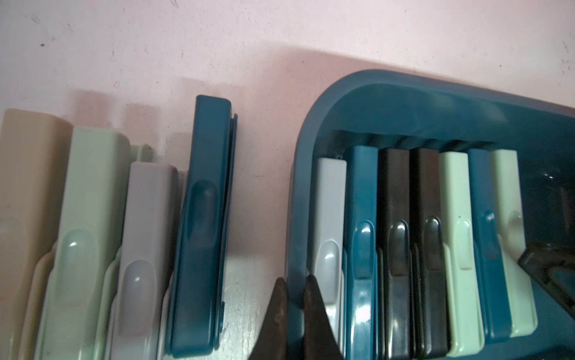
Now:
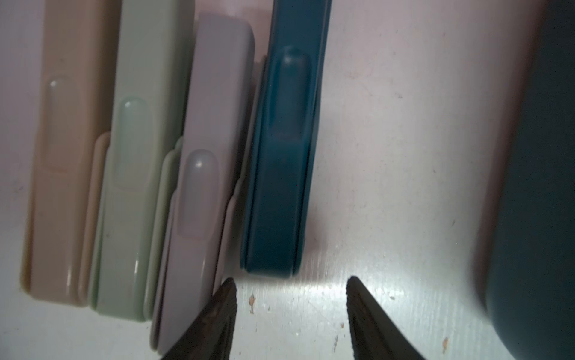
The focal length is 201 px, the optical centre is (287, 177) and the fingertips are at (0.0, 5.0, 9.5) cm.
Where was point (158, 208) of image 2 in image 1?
[98, 315]
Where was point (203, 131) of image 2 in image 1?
[138, 245]
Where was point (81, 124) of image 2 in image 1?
[21, 254]
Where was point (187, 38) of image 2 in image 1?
[124, 171]
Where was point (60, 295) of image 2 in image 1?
out of view
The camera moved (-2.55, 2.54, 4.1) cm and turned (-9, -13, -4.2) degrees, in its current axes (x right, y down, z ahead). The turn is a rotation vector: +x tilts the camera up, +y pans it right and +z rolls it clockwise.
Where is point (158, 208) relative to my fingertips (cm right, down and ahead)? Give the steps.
Same point in image 1: (98, 315)
Lens distortion: small, but non-square pixels can throw off triangulation
Estimated depth ≈ 8.2 cm
Right of the camera = (x - centre x) · depth / focal length = (158 - 287) · 8.2 / 201 = -5.3 cm
Down from the camera = (y - centre y) · depth / focal length = (208 - 177) · 8.2 / 201 = 1.3 cm
Offset = (right, down, depth) - fingertips = (-5.3, 1.3, 8.2) - (0.0, 5.0, 9.5) = (-5.3, -3.7, -1.3) cm
Is that point where the fingertips would close? no
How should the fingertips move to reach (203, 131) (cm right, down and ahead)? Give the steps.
Same point in image 1: (138, 245)
Lens distortion: small, but non-square pixels can throw off triangulation
Estimated depth ≈ 7.8 cm
Right of the camera ≈ -3.3 cm
Down from the camera ≈ -1.6 cm
Offset = (right, down, depth) - fingertips = (-3.3, -1.6, 7.8) - (0.0, 5.0, 9.5) = (-3.3, -6.6, -1.7) cm
Is that point where the fingertips would close? no
